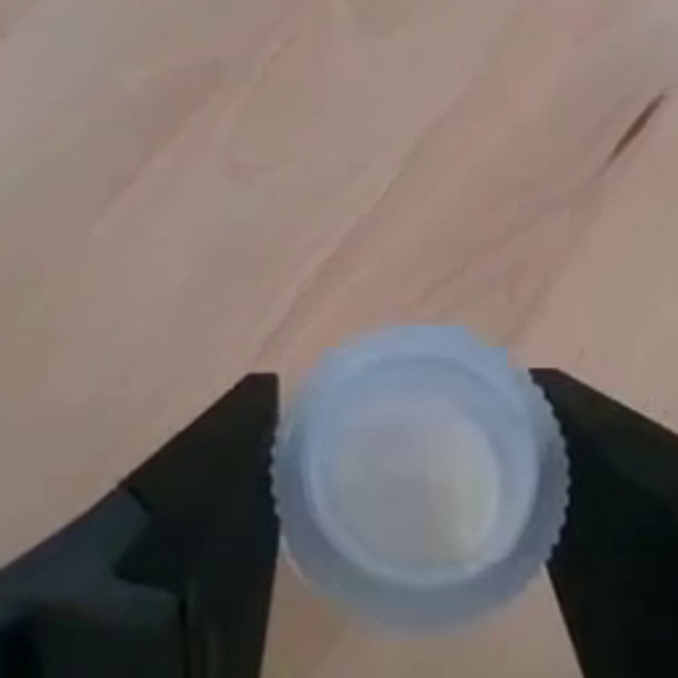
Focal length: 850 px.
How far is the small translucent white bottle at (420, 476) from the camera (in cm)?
9.3
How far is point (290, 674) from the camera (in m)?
0.162
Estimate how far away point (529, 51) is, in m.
0.225
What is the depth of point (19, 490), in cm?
16.6
